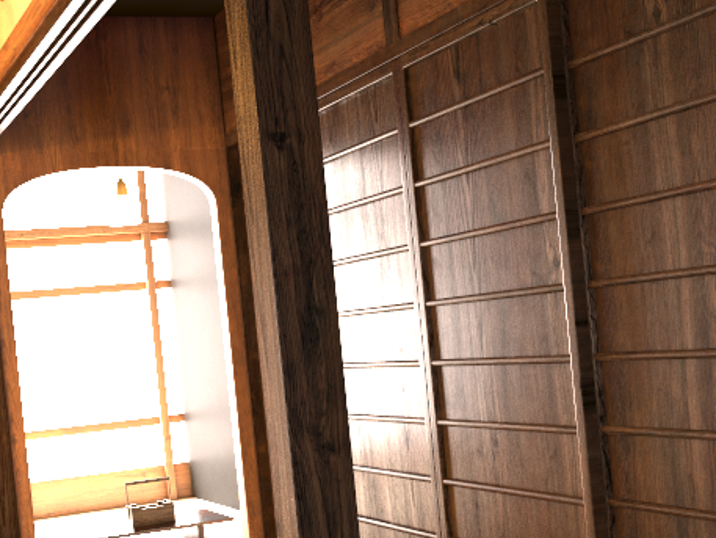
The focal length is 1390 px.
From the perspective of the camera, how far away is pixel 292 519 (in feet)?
7.30

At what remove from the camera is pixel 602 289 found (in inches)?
142

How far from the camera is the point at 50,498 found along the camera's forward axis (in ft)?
32.9

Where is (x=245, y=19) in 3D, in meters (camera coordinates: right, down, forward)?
(-0.18, -0.39, 2.25)

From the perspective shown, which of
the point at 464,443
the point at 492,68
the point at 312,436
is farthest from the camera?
the point at 464,443

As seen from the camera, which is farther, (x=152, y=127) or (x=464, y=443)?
(x=152, y=127)

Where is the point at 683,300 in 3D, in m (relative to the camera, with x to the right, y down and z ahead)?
(0.77, 0.07, 3.26)

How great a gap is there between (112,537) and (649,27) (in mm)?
5344

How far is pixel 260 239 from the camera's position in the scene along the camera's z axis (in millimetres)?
2262

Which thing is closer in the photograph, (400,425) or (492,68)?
(492,68)

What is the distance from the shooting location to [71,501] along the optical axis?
10.1m

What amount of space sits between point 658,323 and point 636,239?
0.73ft

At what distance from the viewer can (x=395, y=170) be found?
465cm

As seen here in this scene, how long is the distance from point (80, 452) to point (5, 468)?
341 inches

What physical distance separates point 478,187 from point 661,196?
0.89 meters

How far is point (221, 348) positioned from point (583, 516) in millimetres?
5928

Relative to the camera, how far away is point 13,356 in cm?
588

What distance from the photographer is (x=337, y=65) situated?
5007mm

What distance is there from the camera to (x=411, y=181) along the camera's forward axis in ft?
14.8

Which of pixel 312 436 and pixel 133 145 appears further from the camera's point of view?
pixel 133 145

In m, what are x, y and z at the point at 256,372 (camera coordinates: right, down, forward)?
(-0.46, 0.47, 6.26)

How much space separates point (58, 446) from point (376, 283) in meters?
10.00

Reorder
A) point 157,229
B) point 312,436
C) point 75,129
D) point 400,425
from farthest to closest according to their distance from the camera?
point 157,229 > point 75,129 > point 400,425 > point 312,436
